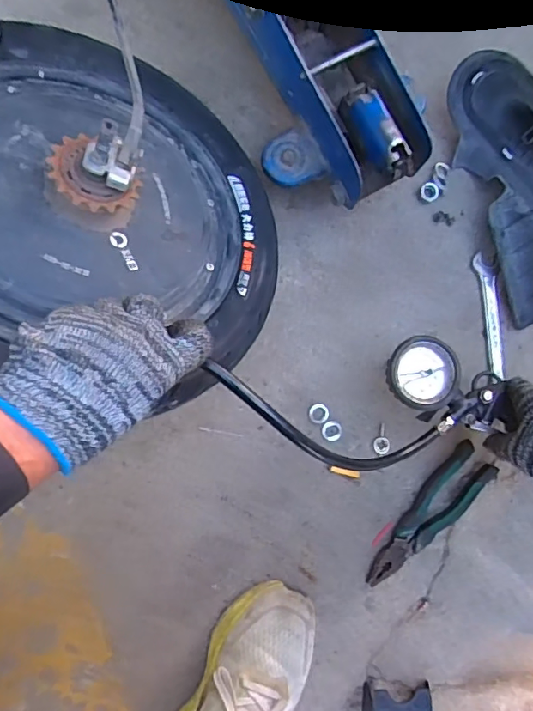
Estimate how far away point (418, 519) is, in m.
0.587
